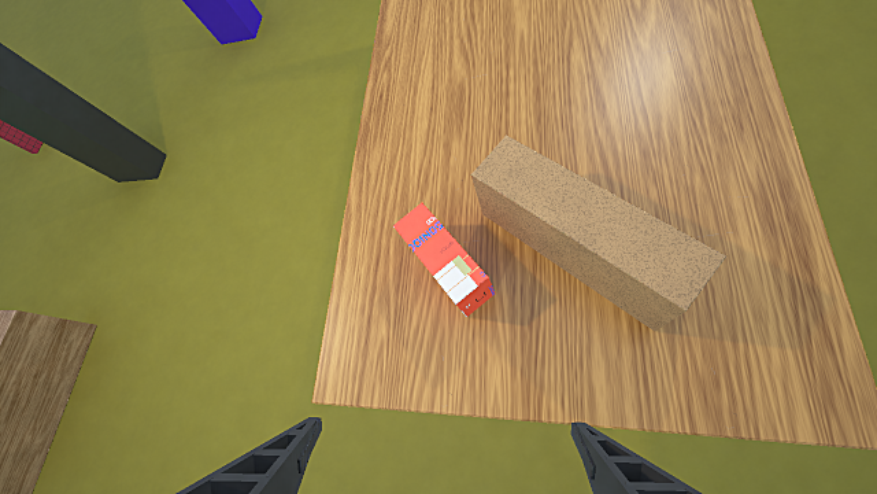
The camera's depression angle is 64 degrees.
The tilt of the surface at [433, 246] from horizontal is 0 degrees.
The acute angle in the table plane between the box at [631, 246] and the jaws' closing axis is 41 degrees.
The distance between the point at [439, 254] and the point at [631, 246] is 19.1cm.
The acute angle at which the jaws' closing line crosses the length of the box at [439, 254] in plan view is 52 degrees.
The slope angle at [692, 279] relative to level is 0 degrees.
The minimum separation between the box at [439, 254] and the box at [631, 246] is 5.6cm.
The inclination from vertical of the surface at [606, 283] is 0 degrees.
